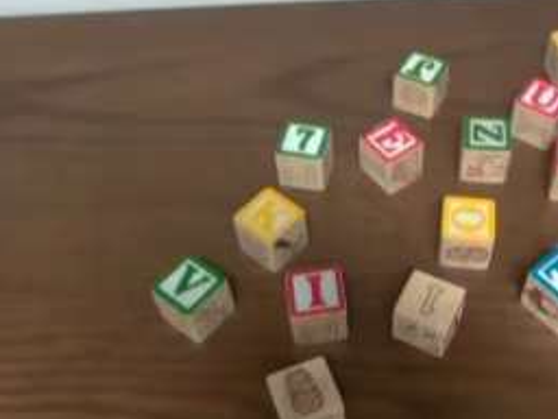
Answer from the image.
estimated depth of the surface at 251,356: 0.39 m
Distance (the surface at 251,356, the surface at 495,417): 0.13 m
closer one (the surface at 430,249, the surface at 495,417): The surface at 495,417
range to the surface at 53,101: 0.54 m
